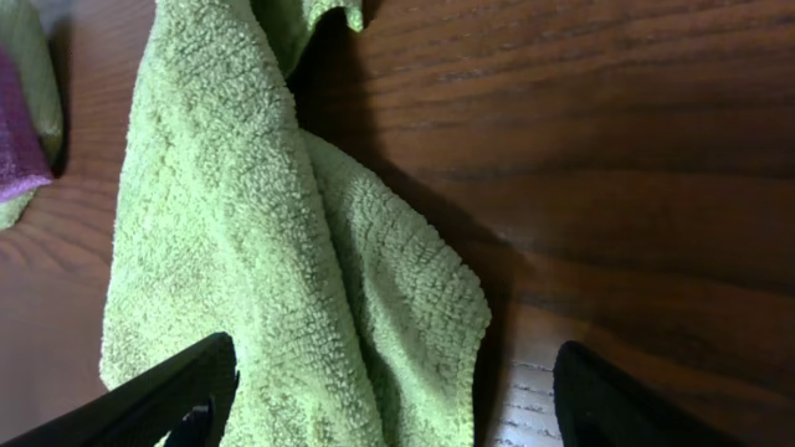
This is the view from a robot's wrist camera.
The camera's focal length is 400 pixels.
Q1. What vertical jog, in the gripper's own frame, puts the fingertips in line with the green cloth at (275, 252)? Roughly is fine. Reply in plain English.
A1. For the arm to point straight at the green cloth at (275, 252), its up/down shift in the gripper's own frame is 11 mm up.

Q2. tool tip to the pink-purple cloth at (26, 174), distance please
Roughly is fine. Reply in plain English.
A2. The pink-purple cloth at (26, 174) is located 322 mm from the end effector's fingertips.

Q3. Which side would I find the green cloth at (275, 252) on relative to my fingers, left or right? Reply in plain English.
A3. Compared with the jaws, the green cloth at (275, 252) is off to the left.

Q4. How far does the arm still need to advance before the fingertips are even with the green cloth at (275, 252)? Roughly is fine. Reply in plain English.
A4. Ignoring sideways offset, the green cloth at (275, 252) is ahead of the fingertips along the gripper's pointing direction by 37 mm.

